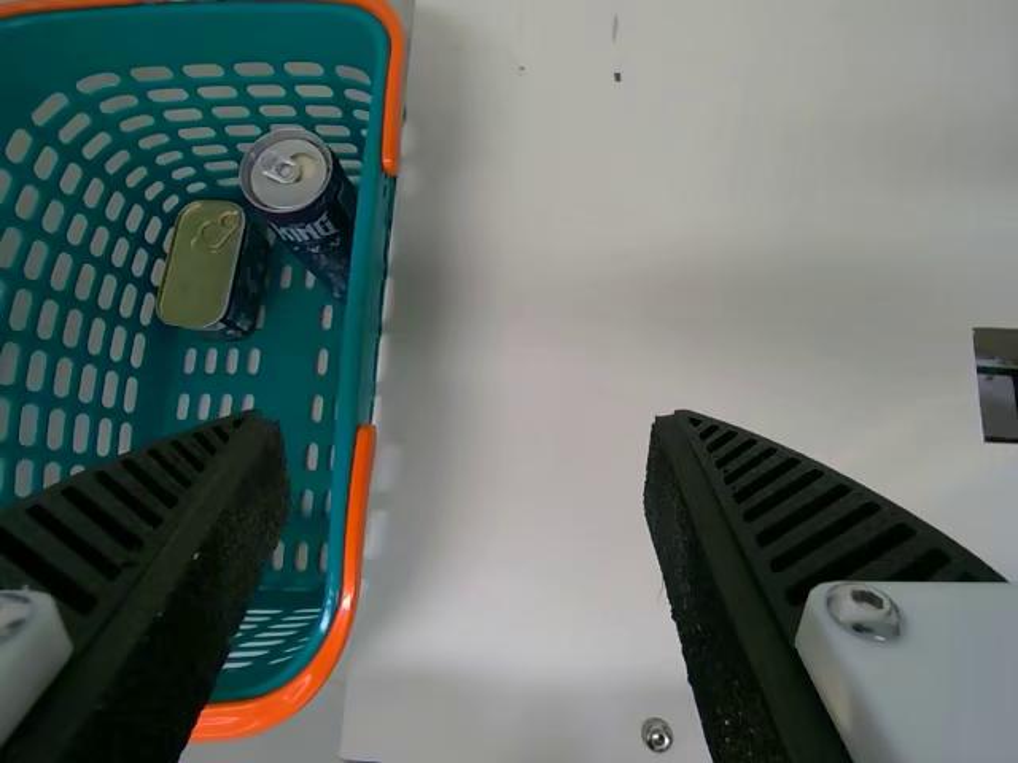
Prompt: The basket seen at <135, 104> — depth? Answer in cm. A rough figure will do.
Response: approximately 42 centimetres

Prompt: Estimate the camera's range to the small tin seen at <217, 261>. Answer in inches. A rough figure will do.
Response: approximately 18 inches

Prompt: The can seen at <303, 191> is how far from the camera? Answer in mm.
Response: approximately 350 millimetres

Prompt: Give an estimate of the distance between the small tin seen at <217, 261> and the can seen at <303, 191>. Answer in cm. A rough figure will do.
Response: approximately 15 centimetres

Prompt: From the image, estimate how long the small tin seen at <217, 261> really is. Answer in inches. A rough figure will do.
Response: approximately 4 inches

